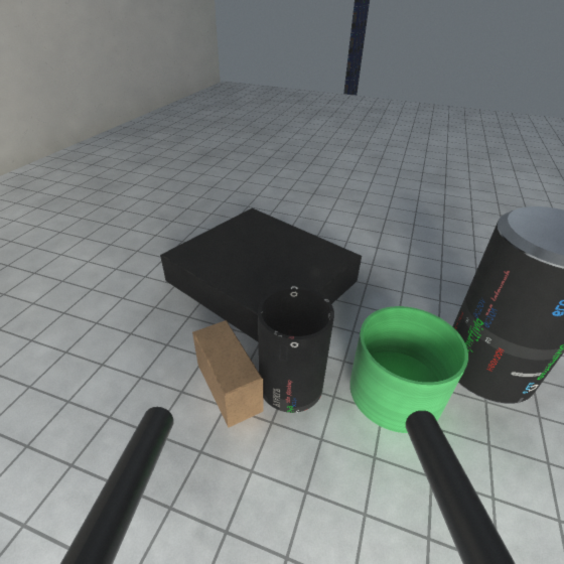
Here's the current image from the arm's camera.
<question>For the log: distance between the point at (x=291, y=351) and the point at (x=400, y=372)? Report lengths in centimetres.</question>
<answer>10 cm</answer>
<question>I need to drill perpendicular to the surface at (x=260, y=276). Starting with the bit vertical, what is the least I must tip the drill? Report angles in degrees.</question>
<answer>0 deg</answer>
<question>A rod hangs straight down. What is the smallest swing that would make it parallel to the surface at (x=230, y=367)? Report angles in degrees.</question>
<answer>90 deg</answer>
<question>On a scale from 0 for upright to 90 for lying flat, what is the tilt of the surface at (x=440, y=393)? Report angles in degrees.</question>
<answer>1 deg</answer>
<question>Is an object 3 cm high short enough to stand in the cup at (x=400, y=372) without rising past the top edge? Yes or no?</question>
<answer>yes</answer>
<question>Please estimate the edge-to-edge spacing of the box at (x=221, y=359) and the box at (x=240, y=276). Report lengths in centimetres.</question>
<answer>2 cm</answer>
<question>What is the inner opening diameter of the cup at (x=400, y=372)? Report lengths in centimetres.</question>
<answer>6 cm</answer>
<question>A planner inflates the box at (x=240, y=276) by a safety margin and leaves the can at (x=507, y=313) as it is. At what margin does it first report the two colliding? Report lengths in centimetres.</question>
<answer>10 cm</answer>
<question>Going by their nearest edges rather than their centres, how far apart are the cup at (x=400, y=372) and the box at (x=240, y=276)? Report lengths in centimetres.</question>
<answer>5 cm</answer>
